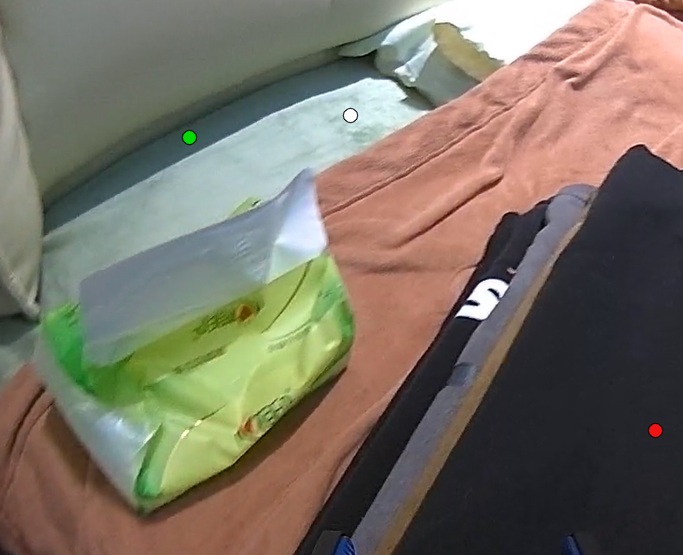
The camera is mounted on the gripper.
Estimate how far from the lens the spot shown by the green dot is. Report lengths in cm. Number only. 38.8
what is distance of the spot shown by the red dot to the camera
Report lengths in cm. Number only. 15.1
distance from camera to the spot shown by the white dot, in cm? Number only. 44.4
